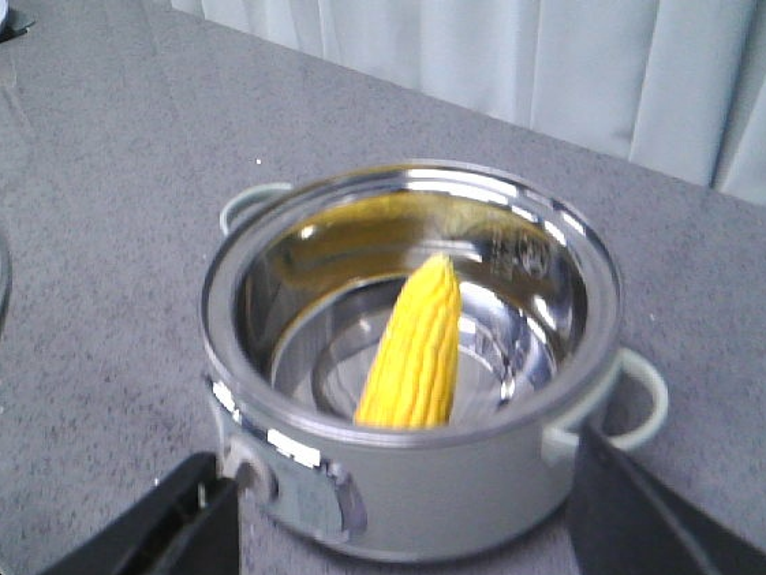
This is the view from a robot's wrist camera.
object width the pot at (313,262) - 21.3 cm
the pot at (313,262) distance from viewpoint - 46.3 cm
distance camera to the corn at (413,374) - 38.2 cm
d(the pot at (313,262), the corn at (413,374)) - 12.5 cm
